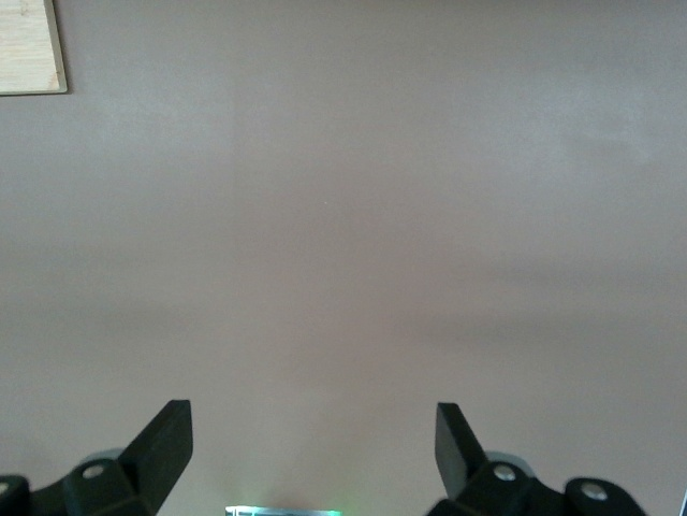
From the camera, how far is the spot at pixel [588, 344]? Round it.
63cm
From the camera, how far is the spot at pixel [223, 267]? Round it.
61cm
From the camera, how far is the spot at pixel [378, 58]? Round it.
54cm
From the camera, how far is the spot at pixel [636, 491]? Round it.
69cm
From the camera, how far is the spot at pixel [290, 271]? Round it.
61cm
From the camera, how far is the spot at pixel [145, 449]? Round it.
12cm
